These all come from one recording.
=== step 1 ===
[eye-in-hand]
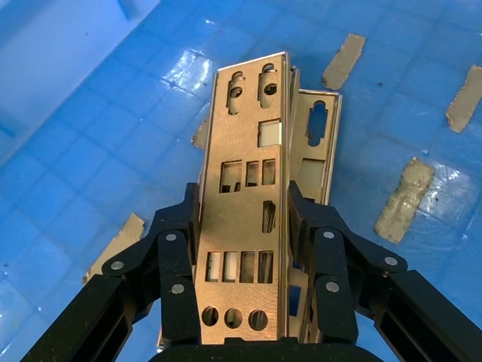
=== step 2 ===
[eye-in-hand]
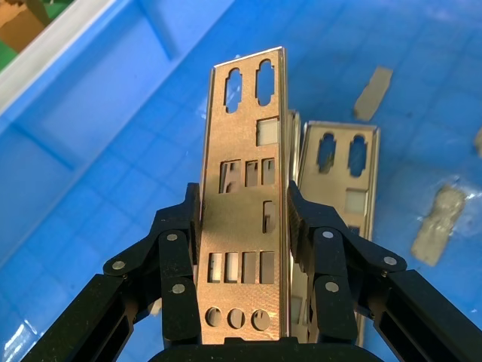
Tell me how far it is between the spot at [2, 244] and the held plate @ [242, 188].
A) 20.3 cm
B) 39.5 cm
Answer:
A
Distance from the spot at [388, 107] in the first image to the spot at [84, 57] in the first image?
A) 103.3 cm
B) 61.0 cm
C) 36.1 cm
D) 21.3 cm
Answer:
D
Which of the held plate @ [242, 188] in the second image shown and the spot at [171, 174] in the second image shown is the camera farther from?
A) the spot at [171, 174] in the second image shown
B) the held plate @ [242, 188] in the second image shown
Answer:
A
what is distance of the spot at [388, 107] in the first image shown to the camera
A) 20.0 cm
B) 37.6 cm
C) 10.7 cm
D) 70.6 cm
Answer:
A
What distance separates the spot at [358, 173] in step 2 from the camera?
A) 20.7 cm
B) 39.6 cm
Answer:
A
